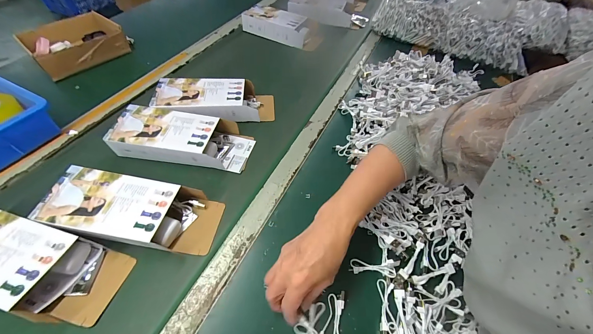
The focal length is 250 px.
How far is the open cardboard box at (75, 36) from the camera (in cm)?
69.5
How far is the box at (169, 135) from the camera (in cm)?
50.2
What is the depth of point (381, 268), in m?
0.369
